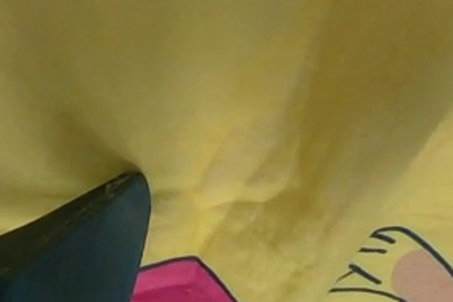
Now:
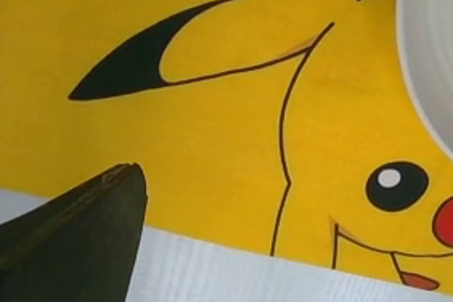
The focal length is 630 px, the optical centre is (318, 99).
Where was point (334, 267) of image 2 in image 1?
out of view
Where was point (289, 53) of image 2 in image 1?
out of view
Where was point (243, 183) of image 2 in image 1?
out of view
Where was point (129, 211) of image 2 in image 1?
on the gripper
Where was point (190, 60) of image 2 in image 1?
out of view
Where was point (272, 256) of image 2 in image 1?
out of view
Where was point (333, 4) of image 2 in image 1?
out of view
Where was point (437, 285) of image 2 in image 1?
out of view
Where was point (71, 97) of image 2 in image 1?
out of view
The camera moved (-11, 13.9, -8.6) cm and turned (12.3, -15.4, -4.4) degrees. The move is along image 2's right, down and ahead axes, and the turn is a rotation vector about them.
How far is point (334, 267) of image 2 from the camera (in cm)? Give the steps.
Same point in image 1: out of view, so can't triangulate
Depth by eye ≈ 31.8 cm
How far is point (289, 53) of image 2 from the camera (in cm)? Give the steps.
Same point in image 1: out of view, so can't triangulate
Depth by eye ≈ 25.8 cm
